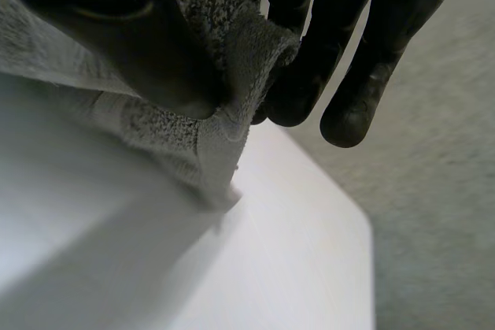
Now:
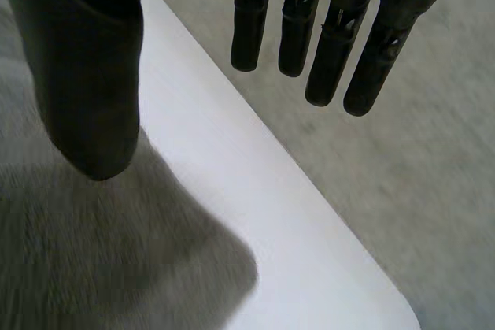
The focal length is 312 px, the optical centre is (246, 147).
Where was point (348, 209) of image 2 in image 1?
[309, 126]
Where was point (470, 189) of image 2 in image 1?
[420, 90]
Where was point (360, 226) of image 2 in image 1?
[322, 140]
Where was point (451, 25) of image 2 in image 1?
out of view
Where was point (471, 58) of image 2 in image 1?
out of view
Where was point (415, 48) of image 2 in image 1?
out of view
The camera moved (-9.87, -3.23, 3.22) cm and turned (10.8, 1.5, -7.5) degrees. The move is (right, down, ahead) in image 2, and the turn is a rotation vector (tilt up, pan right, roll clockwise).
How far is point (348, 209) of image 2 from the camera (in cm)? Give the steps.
In image 1: (309, 126)
Lens distortion: small
Corrected for the turn = (309, 126) rotated by (-10.8, -1.5, 7.5) degrees = (299, 193)
Parallax in x = 299 - 348 = -49 px
Pixels from centre = 299 - 246 = 53 px
Depth = (focal length · move right - pixels from centre · move ahead) / parallax = (312 · (-9.87) - 53 · 3.22) / (-49) = (-3079.44 - 170.66) / (-49) = -3250.1 / (-49) = 66.3 cm
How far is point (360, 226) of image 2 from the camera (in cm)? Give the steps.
In image 1: (322, 140)
Lens distortion: small
Corrected for the turn = (322, 140) rotated by (-10.8, -1.5, 7.5) degrees = (311, 209)
Parallax in x = 311 - 360 = -49 px
Pixels from centre = 311 - 246 = 65 px
Depth = (focal length · move right - pixels from centre · move ahead) / parallax = (312 · (-9.87) - 65 · 3.22) / (-49) = (-3079.44 - 209.3) / (-49) = -3288.74 / (-49) = 67.1 cm
